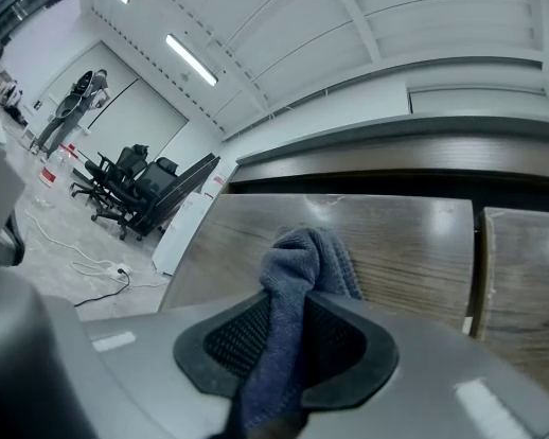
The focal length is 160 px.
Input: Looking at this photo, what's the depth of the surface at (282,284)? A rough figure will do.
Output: Somewhere near 10 cm.
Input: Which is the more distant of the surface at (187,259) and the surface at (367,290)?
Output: The surface at (187,259) lies farther out.
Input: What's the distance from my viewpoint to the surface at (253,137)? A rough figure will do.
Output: The depth is 238 cm.
